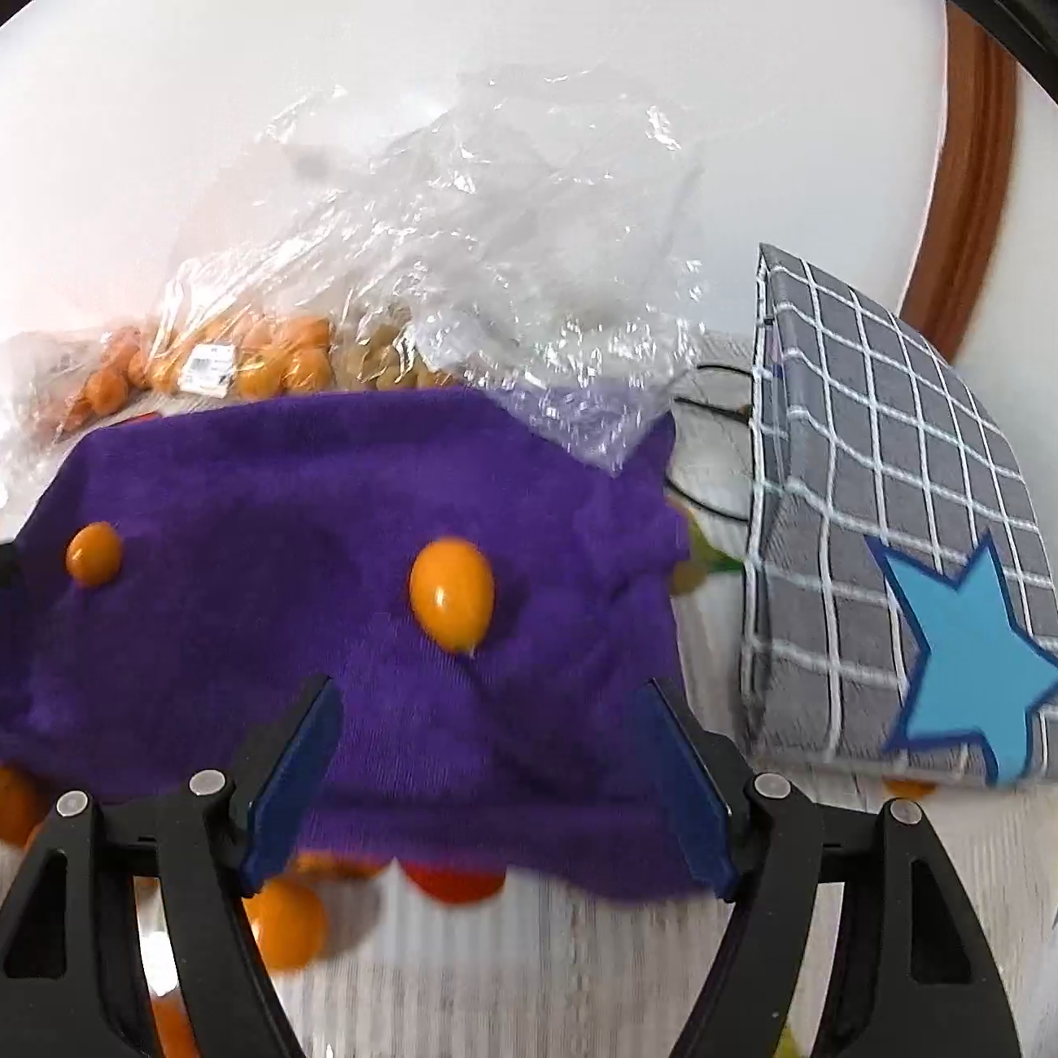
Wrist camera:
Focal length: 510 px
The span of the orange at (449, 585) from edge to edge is 3.2 centimeters.
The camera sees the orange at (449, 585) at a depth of 18.2 centimeters.
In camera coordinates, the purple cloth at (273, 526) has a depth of 23.3 centimeters.
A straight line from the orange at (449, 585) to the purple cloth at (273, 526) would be 10.8 centimeters long.
